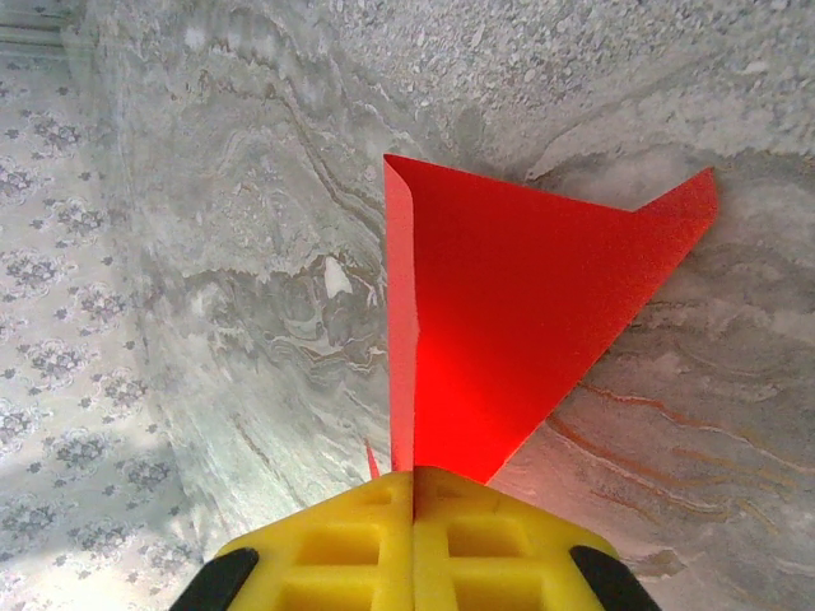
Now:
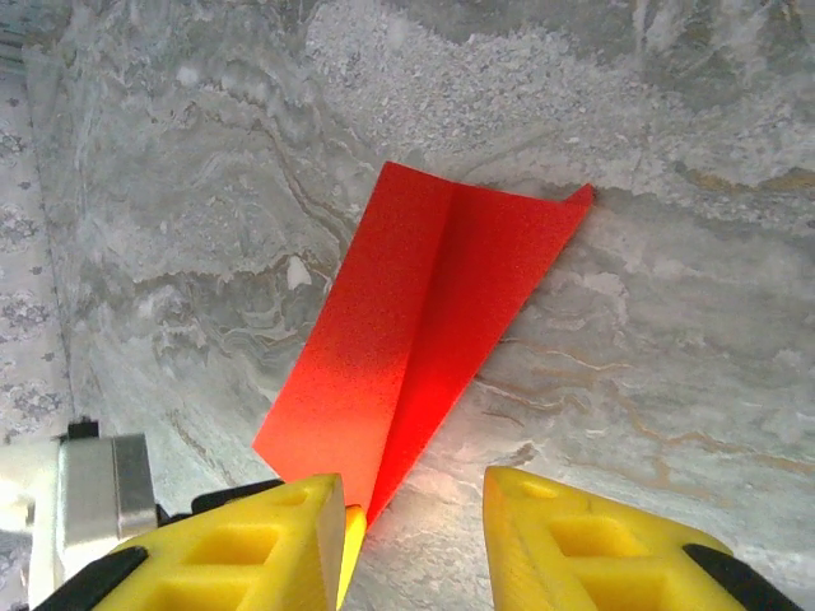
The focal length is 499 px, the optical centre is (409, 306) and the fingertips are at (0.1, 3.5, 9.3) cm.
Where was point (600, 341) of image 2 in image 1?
[806, 426]
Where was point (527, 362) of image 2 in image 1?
[665, 436]
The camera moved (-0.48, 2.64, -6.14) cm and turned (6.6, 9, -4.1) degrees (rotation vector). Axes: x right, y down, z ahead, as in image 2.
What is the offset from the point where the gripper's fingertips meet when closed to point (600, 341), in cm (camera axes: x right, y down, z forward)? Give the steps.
Same point in image 1: (806, 426)
Lens distortion: small
With the camera's turn undone = (806, 426) rotated by (-6.6, -9, 4.1) degrees = (692, 497)
Parallax in y = 497 - 341 = 156 px
Pixels from centre = 497 - 306 = 191 px
Depth = (focal length * move down - pixels from centre * move ahead) / parallax = (499 * 2.64 - 191 * (-6.14)) / 156 = (1317.36 - (-1172.74)) / 156 = 2490.1 / 156 = 16.0 cm
Right of the camera = (x - centre x) * depth / focal length = (600 - 409) * 16.0 / 499 = 6.1 cm
Down from the camera = (y - centre y) * depth / focal length = (341 - 306) * 16.0 / 499 = 1.1 cm
Offset = (right, down, depth) - fingertips = (6.1, 1.1, 16.0) - (0.1, 3.5, 9.3) = (6.0, -2.4, 6.7) cm
Is that point where the fingertips would close? no
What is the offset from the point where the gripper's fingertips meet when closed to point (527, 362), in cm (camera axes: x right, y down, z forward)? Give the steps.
Same point in image 1: (665, 436)
Lens distortion: small
With the camera's turn undone = (665, 436) rotated by (-6.6, -9, 4.1) degrees = (569, 504)
Parallax in y = 504 - 362 = 142 px
Pixels from centre = 504 - 306 = 198 px
Depth = (focal length * move down - pixels from centre * move ahead) / parallax = (499 * 2.64 - 198 * (-6.14)) / 142 = (1317.36 - (-1215.72)) / 142 = 2533.08 / 142 = 17.8 cm
Right of the camera = (x - centre x) * depth / focal length = (527 - 409) * 17.8 / 499 = 4.2 cm
Down from the camera = (y - centre y) * depth / focal length = (362 - 306) * 17.8 / 499 = 2.0 cm
Offset = (right, down, depth) - fingertips = (4.2, 2.0, 17.8) - (0.1, 3.5, 9.3) = (4.1, -1.5, 8.5) cm
Is that point where the fingertips would close? no
